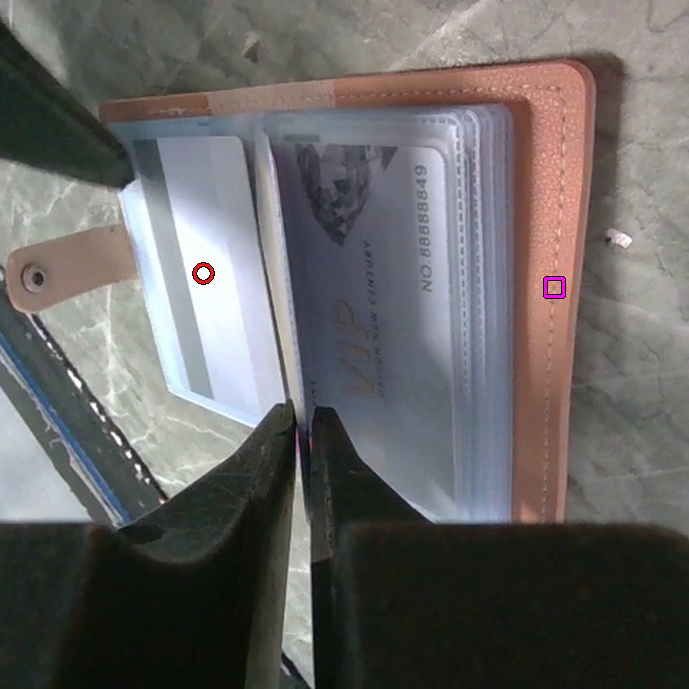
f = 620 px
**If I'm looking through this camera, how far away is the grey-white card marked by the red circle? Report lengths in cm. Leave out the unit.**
18.7

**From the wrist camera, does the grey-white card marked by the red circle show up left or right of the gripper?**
left

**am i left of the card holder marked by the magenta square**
yes

